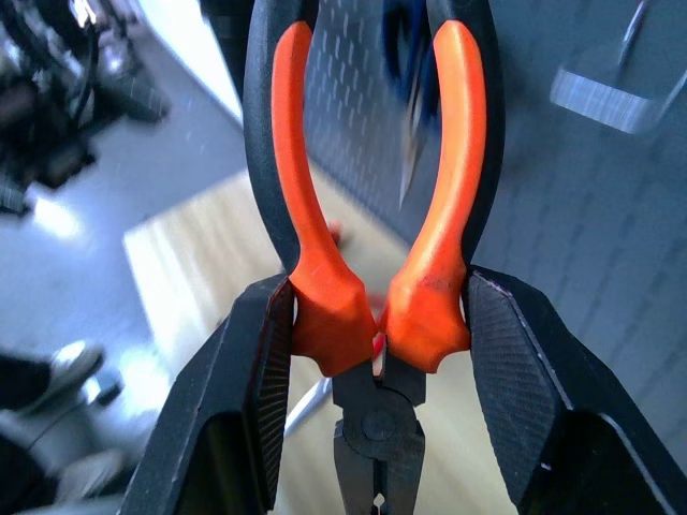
**How much farther off is point (608, 200) than point (381, 319)?**
5.9 inches

**Say how far point (608, 200) is from point (381, 319).**
8.5 inches

**What depth would a depth sensor at the camera report for point (181, 209)?**
25.4 inches

